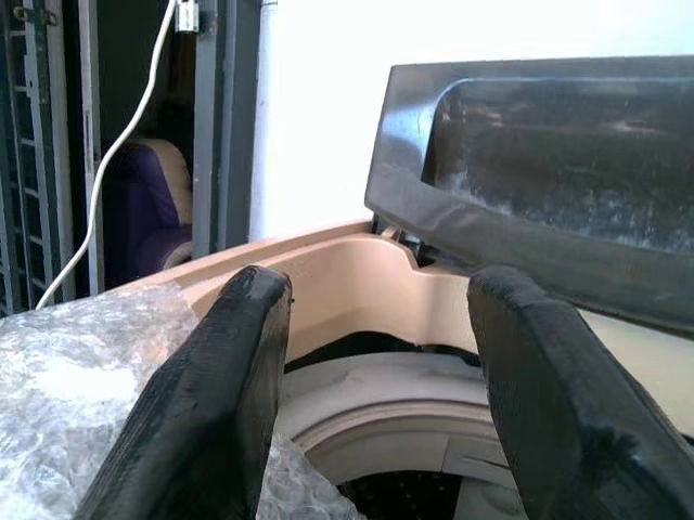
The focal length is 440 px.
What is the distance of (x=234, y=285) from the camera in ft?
0.29

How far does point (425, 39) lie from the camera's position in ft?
1.94

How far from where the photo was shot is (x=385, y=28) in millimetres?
622

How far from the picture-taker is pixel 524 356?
72 mm

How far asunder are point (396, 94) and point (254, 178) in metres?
0.45

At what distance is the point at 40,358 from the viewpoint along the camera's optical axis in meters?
0.14

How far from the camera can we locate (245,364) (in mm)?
64

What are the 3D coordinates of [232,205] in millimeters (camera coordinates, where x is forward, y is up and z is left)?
(815, 92, 213)

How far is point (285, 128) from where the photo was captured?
0.76 meters

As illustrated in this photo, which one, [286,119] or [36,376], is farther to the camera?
[286,119]

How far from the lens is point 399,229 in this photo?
422 mm

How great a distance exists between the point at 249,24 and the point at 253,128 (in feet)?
0.56

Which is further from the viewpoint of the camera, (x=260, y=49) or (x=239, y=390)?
(x=260, y=49)

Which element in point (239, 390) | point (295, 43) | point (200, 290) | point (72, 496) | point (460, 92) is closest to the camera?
point (239, 390)

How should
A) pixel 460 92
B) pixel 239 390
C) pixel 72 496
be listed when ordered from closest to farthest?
1. pixel 239 390
2. pixel 72 496
3. pixel 460 92

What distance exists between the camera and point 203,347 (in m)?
0.07

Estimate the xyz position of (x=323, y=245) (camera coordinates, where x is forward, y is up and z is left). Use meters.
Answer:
(0.389, 0.008, 0.021)

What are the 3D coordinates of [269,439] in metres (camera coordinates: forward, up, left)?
(0.082, -0.035, 0.015)

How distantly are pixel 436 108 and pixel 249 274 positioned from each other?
1.135 feet

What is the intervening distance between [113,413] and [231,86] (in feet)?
2.33

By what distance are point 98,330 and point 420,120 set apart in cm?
33.3

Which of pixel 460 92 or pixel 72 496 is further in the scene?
pixel 460 92

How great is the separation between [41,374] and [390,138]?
0.36 metres
